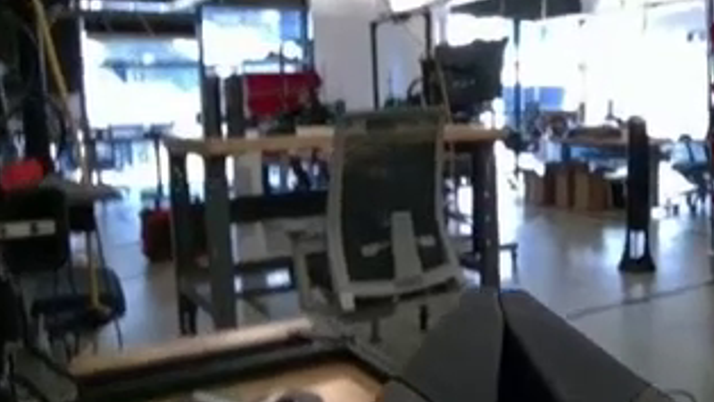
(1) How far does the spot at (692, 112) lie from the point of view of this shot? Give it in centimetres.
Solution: Around 482.2 cm.
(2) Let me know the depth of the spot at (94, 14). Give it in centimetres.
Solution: 488.2 cm from the camera.
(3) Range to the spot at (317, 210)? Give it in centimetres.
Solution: Maybe 275.4 cm.
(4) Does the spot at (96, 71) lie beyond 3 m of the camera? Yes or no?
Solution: Yes.
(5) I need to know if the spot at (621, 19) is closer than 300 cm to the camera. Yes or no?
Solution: No.
